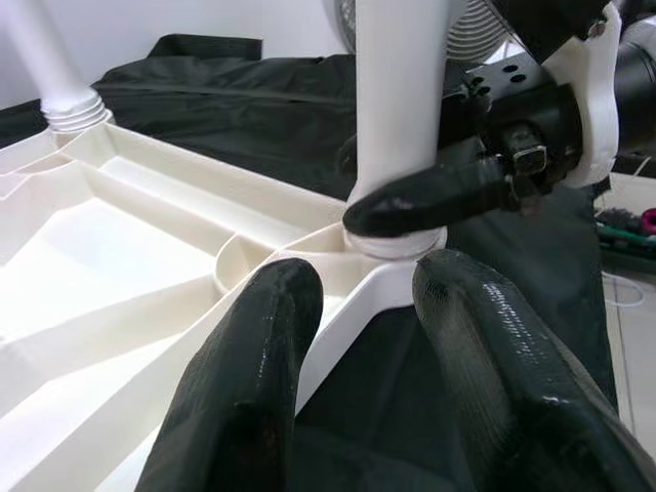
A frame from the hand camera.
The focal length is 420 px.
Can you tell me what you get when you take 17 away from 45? 28
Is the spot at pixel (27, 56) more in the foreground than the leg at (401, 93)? no
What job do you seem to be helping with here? Assembling a piece of white plastic furniture
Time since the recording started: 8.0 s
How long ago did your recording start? It started 8.0 seconds ago.
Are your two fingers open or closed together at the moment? They are open, with a gap between the tips.
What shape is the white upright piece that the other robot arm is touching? A cylinder
